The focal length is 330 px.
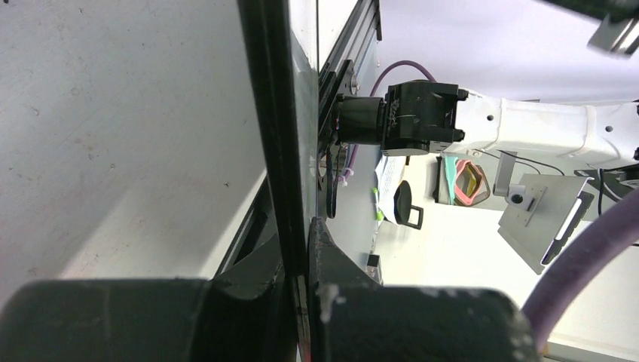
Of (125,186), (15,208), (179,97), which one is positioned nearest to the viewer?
(15,208)

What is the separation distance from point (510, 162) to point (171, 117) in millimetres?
783

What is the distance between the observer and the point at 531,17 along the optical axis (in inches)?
21.25

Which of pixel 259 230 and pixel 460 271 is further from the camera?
pixel 460 271

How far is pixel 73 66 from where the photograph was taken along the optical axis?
12.9 cm

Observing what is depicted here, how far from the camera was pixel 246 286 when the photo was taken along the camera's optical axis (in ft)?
0.23

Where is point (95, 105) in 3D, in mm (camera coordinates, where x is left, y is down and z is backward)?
(96, -34, -139)

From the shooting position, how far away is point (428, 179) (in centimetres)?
270.9

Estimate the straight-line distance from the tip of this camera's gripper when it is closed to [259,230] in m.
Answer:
0.15

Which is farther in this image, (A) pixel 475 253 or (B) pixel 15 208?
(A) pixel 475 253

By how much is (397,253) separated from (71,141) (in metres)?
2.36

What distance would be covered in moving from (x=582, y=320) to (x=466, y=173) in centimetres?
127.1

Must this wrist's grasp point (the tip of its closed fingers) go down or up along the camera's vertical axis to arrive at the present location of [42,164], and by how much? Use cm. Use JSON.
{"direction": "up", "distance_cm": 2.5}

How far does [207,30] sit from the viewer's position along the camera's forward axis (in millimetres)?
199

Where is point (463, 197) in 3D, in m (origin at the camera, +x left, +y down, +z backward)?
(-1.187, 0.099, -2.636)

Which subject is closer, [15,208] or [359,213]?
[15,208]

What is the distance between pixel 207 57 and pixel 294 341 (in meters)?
0.17

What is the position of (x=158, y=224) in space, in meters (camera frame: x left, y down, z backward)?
(0.088, 0.022, -0.179)

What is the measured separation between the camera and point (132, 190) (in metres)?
0.16

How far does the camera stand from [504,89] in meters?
0.66

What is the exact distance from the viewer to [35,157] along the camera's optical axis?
0.12 m

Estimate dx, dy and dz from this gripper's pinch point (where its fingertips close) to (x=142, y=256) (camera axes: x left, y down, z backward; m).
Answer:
(0.087, 0.021, -0.021)

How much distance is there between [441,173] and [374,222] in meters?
2.08

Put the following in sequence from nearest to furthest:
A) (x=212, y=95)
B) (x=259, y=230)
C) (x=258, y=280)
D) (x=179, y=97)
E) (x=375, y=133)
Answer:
(x=258, y=280) < (x=179, y=97) < (x=212, y=95) < (x=259, y=230) < (x=375, y=133)

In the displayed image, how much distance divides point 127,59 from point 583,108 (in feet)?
1.40

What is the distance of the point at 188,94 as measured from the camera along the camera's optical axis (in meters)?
0.19

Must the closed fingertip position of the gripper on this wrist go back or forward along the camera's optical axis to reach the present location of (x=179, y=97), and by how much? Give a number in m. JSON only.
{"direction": "forward", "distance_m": 0.034}
